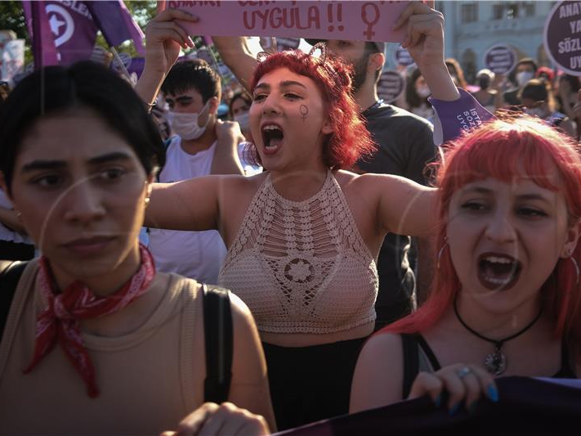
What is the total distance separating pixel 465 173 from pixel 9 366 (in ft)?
3.66

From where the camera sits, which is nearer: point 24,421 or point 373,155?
point 24,421

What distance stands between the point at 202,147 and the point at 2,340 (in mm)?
2880

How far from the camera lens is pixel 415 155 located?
11.6 ft

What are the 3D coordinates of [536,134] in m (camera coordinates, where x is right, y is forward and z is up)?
(0.61, 1.89, 0.21)

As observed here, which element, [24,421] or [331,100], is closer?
[24,421]

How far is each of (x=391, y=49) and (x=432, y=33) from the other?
1246cm

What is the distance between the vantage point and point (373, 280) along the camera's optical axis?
2.56 metres

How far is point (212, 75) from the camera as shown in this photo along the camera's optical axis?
4.71 meters

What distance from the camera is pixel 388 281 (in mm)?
3227

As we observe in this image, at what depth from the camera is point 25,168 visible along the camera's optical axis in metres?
1.54

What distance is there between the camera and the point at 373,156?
349 centimetres

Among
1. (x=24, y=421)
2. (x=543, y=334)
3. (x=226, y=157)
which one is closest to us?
(x=24, y=421)

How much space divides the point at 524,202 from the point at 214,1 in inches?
53.0

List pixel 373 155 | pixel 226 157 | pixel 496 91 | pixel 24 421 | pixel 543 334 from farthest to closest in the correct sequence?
pixel 496 91 > pixel 226 157 > pixel 373 155 > pixel 543 334 > pixel 24 421

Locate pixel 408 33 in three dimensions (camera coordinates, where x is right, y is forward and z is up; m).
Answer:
(0.40, 2.57, 0.62)

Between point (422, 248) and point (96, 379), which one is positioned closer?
point (96, 379)

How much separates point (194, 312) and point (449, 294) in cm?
67

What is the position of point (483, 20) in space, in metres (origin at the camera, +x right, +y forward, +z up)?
(7.37, 29.35, 7.53)

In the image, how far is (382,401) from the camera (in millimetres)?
1739

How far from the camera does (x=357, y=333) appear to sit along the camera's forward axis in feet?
8.39

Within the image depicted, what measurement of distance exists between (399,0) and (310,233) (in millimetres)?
838

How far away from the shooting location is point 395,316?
10.5 feet
